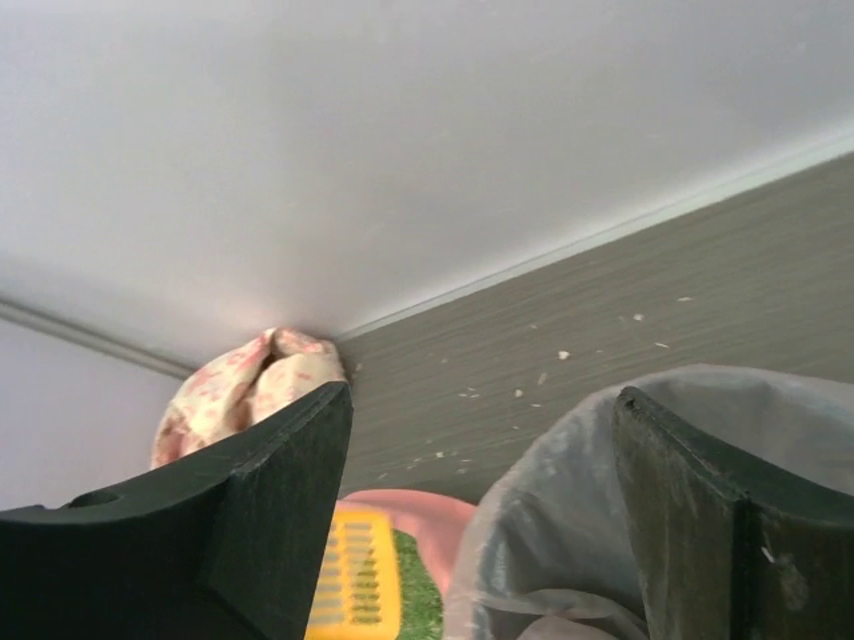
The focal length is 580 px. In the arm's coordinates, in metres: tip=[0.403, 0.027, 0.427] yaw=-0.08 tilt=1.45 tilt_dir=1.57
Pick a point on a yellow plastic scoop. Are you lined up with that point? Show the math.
Yellow plastic scoop: at (356, 607)
Where the gripper would land if it went straight down: (785, 583)
Error right in the image ≈ -0.233 m
Error up in the image ≈ -0.019 m
Image right, in the arm's axes = (cos(yaw), sin(yaw)) = (cos(-0.08), sin(-0.08)) = (0.997, -0.080)
Image up, in the arm's axes = (-sin(yaw), cos(yaw)) = (0.080, 0.997)
Move = error right · image right + error up · image up = -0.233 · (0.997, -0.080) + (-0.019) · (0.080, 0.997) = (-0.234, 0.000) m
Target = tip + move = (0.403, 0.027) + (-0.234, 0.000) = (0.169, 0.027) m
Distance to move = √((-0.234)² + 0.000²) = 0.234 m
Lined up (within 0.02 m)? 0.234 ≥ 0.02, so no
